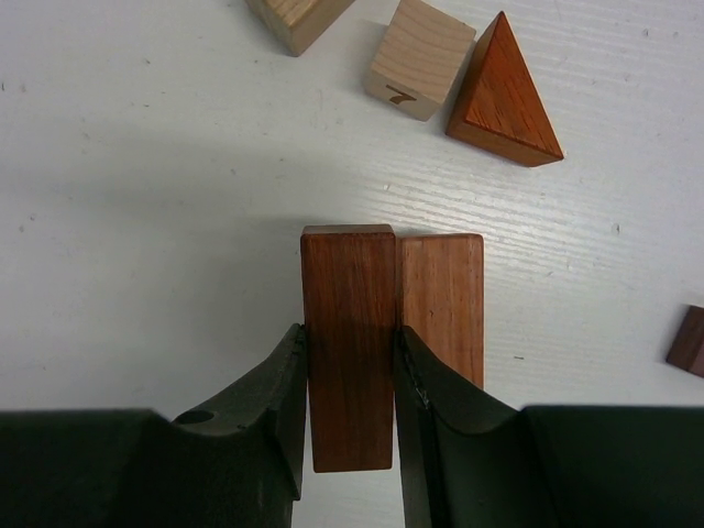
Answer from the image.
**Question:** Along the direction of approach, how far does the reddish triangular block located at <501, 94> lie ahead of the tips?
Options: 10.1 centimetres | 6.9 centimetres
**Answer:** 6.9 centimetres

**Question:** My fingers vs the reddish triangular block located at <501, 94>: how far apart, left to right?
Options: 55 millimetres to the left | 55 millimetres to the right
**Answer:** 55 millimetres to the right

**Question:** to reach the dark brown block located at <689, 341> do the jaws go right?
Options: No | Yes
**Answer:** Yes

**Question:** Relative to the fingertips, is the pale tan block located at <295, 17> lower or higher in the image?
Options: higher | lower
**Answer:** higher

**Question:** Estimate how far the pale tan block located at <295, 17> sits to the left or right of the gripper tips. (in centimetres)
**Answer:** 1.9 centimetres to the left.

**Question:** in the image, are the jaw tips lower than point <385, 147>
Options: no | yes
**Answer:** yes

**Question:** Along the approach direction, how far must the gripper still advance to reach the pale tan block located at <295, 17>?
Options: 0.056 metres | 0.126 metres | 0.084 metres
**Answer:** 0.084 metres

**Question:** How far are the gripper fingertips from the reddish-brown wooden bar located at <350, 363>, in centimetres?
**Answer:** 1.1 centimetres.

